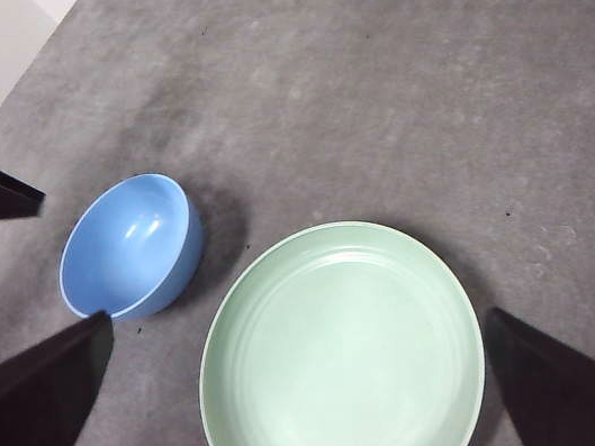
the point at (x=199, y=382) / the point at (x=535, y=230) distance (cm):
26
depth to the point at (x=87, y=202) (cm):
58
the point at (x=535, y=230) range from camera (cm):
35
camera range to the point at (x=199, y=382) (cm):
37
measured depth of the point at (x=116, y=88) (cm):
66
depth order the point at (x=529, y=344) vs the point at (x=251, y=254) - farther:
point at (x=251, y=254)
